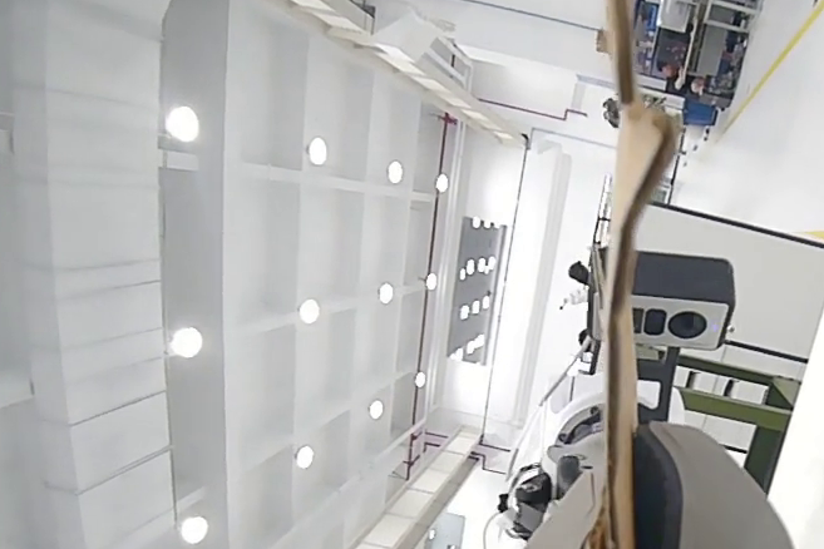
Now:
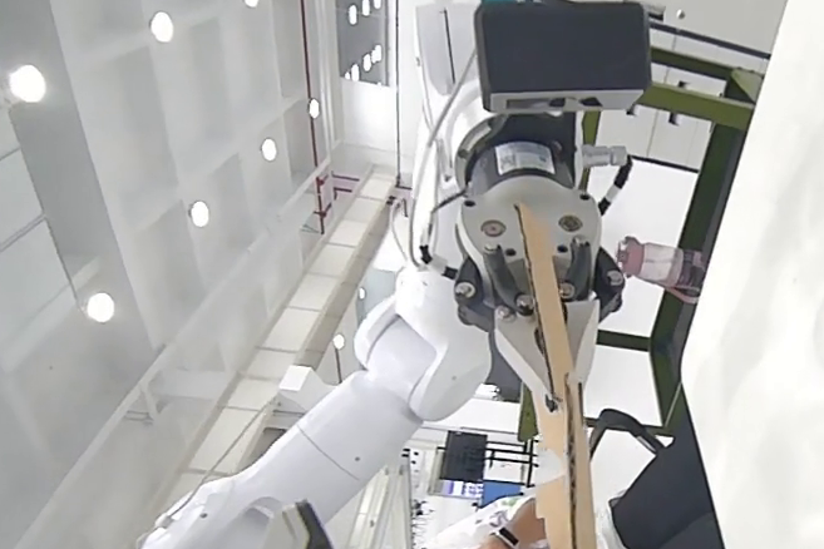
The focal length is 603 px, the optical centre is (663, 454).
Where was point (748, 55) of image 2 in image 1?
[787, 361]
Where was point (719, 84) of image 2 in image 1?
[761, 390]
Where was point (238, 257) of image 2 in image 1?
[329, 496]
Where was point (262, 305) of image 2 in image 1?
[340, 540]
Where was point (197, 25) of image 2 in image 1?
[338, 312]
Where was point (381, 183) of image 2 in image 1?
[466, 441]
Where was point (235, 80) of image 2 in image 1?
[360, 354]
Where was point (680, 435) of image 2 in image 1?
out of view
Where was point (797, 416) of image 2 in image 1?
out of view
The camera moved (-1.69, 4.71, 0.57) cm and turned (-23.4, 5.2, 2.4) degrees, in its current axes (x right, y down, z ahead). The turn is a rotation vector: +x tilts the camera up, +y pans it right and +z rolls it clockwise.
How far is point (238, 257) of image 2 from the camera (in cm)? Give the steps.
Match in image 1: (329, 496)
Lens distortion: too large to triangulate
Depth by eye: about 535.8 cm
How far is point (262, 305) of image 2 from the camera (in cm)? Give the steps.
Match in image 1: (340, 540)
Lens distortion: too large to triangulate
Depth by eye: about 568.9 cm
